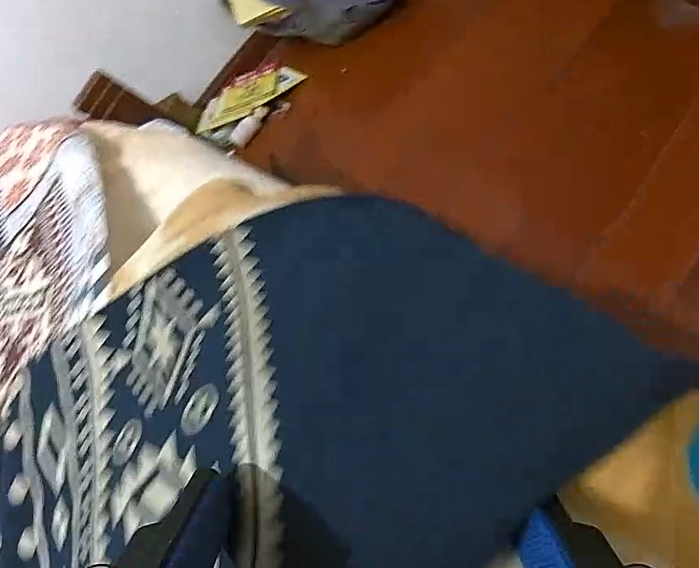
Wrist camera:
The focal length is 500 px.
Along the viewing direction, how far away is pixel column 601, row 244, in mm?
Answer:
Around 583 mm.
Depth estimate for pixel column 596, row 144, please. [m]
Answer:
Pixel column 596, row 144 sits about 0.634 m away.
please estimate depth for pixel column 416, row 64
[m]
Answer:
Its depth is about 0.893 m.
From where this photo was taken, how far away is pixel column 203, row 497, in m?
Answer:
That's 0.092 m.
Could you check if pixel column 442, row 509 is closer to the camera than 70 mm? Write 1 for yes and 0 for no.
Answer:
0
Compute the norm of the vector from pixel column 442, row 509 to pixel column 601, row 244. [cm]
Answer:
I'd say 58.7 cm.
